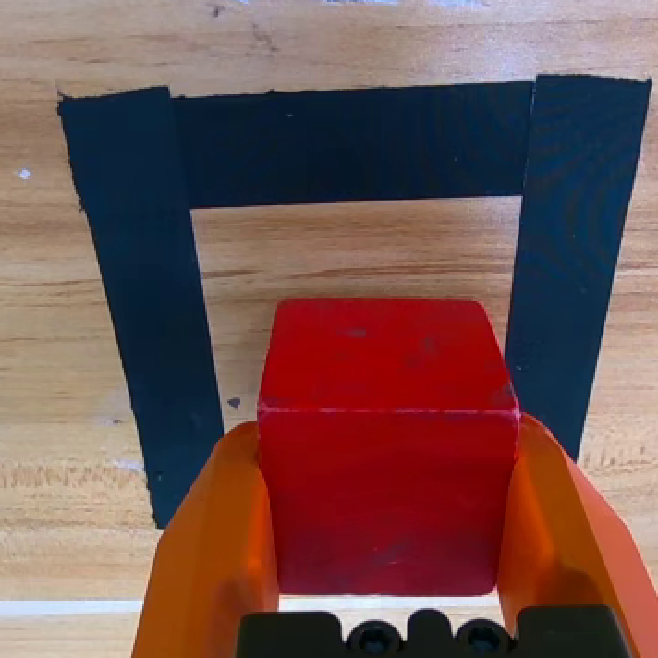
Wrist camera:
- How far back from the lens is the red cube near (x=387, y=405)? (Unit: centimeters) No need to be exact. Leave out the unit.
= 11
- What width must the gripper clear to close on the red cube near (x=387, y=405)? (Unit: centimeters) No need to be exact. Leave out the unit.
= 4
